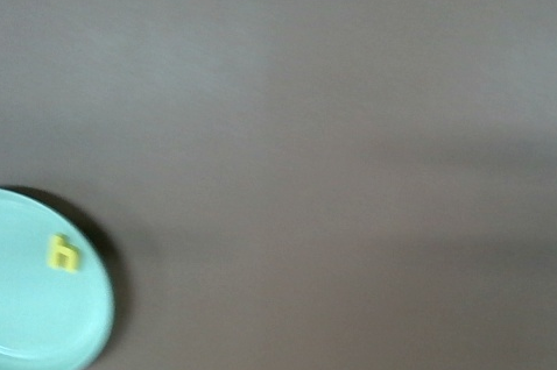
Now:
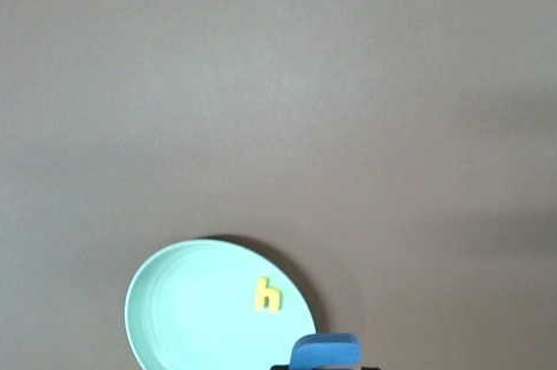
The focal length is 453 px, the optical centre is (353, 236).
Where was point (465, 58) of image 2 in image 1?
[269, 42]
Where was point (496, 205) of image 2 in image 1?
[294, 184]
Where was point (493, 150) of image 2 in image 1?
[292, 132]
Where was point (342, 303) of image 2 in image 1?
[143, 267]
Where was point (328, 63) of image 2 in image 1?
[137, 24]
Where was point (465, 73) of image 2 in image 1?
[269, 56]
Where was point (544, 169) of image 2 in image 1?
[337, 155]
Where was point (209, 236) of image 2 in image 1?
out of view
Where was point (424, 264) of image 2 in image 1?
[225, 235]
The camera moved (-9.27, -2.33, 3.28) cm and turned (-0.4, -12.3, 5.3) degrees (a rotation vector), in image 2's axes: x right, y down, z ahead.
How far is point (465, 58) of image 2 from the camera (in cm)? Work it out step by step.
In image 1: (269, 42)
Lens distortion: small
With the camera's turn undone = (269, 42) rotated by (0.4, 12.3, -5.3) degrees = (350, 46)
Disparity in x = 350 − 465 = -115 px
Pixels from centre = 350 − 353 = -3 px
Depth = (focal length × move right − pixels from centre × move ahead) / disparity = (453 × (-9.27) − (-3) × 3.28) / (-115) = (-4199.31 − (-9.84)) / (-115) = -4189.47 / (-115) = 36.4 cm
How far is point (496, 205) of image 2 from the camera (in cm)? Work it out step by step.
In image 1: (294, 184)
Lens distortion: small
With the camera's turn undone = (294, 184) rotated by (0.4, 12.3, -5.3) degrees = (387, 182)
Disparity in x = 387 − 496 = -109 px
Pixels from centre = 387 − 353 = 34 px
Depth = (focal length × move right − pixels from centre × move ahead) / disparity = (453 × (-9.27) − 34 × 3.28) / (-109) = (-4199.31 − 111.52) / (-109) = -4310.83 / (-109) = 39.5 cm
